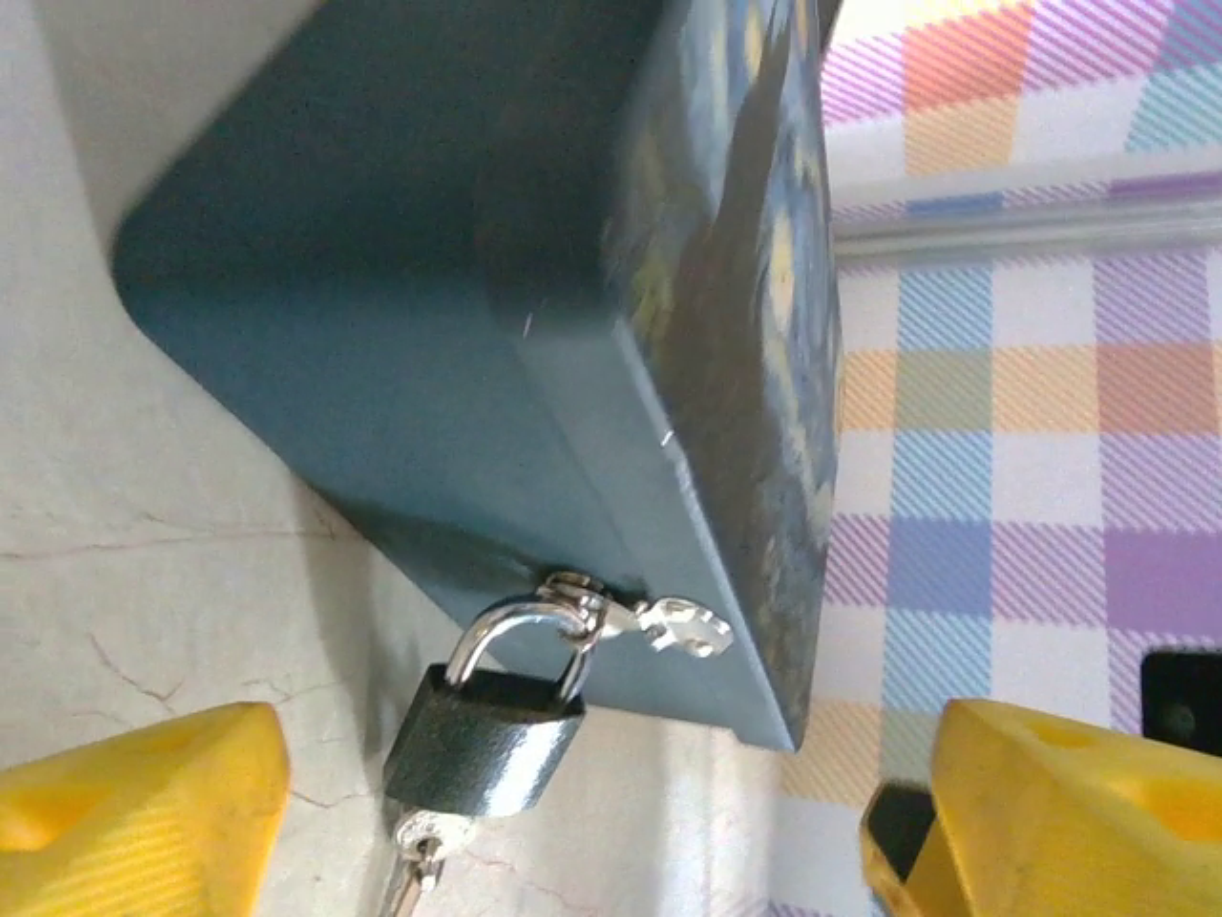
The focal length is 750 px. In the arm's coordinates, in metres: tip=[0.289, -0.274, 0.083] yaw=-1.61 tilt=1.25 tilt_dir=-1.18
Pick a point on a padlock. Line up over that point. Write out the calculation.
Padlock: pixel (482, 744)
Going straight down, the gripper lands at: (212, 685)
Offset right in the picture ≈ 0.035 m
Offset up in the picture ≈ -0.020 m
Picture right, in the arm's axes = (cos(yaw), sin(yaw)) = (cos(-1.61), sin(-1.61)) = (-0.039, -0.999)
Picture up, in the arm's axes = (-sin(yaw), cos(yaw)) = (0.999, -0.039)
Move = offset right × picture right + offset up × picture up = 0.035 × (-0.039, -0.999) + (-0.020) × (0.999, -0.039) = (-0.021, -0.034) m
Goal = tip + move = (0.289, -0.274) + (-0.021, -0.034) = (0.268, -0.308) m
Length of the move = √((-0.021)² + (-0.034)²) = 0.040 m
Lined up already (within 0.02 m)? 0.040 ≥ 0.02, so no
